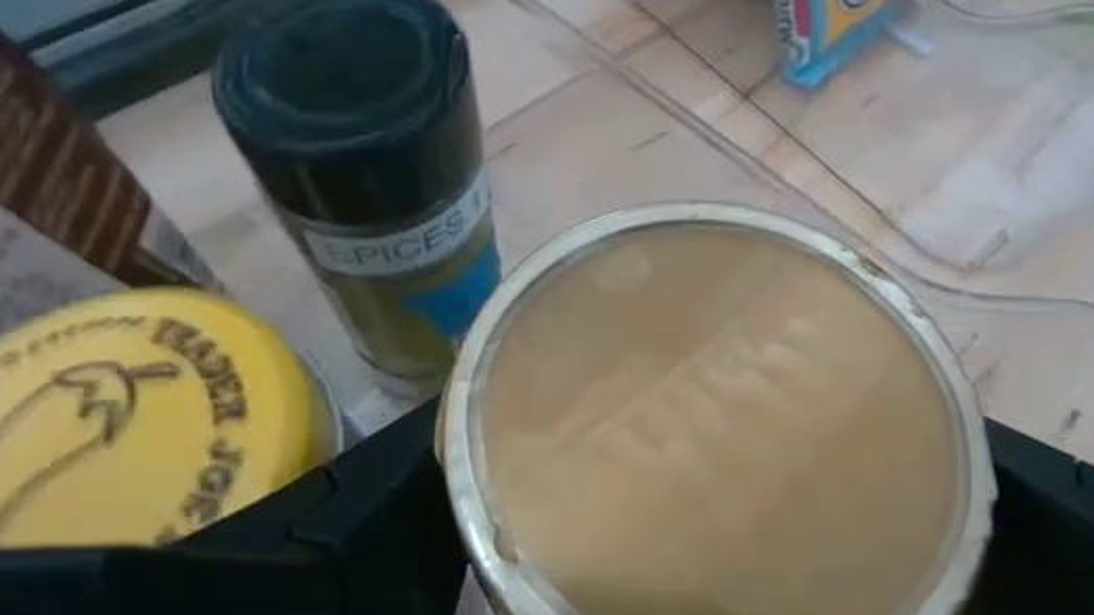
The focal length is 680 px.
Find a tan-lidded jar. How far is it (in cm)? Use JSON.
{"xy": [714, 421], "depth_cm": 7.6}
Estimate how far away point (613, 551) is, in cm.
6.7
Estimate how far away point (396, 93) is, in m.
0.116
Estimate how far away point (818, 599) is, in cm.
6.6
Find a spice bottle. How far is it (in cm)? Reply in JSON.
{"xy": [369, 149], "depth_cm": 11.1}
